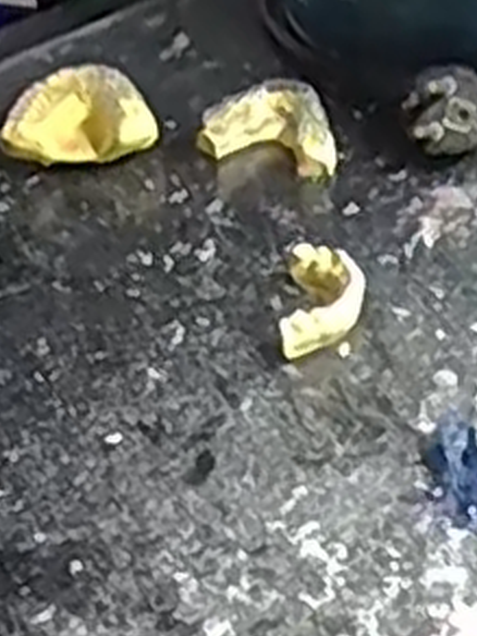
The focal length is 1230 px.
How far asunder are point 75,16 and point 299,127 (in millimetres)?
198

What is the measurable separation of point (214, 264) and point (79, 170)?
3.54 inches

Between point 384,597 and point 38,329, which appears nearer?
point 384,597

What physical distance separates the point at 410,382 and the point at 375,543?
0.242 feet

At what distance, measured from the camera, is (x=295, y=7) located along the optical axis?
2.082 feet

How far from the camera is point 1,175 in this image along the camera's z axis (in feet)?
1.805

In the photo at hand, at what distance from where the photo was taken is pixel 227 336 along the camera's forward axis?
0.457 meters

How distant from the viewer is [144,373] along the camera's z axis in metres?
0.444

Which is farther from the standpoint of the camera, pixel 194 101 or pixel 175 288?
pixel 194 101

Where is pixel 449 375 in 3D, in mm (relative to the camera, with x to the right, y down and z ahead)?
(75, 20, 432)

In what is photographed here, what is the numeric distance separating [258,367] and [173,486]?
0.206ft

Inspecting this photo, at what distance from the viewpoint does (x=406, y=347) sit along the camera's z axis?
1.459 feet

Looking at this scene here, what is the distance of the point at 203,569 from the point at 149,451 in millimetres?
55

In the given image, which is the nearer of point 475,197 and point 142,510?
point 142,510

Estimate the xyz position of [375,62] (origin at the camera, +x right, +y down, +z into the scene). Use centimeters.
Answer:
(6.3, -11.6, 57.1)

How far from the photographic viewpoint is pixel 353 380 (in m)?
0.436

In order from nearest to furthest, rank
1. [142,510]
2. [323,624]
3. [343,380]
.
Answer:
1. [323,624]
2. [142,510]
3. [343,380]

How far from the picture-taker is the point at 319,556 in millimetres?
374

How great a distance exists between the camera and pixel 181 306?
0.471 m

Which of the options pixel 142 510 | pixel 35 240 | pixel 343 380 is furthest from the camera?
pixel 35 240

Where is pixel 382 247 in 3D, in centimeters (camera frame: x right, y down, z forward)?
(5.7, -2.8, 48.7)

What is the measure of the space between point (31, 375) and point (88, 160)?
0.132 m

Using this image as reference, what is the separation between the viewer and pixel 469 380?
16.92 inches
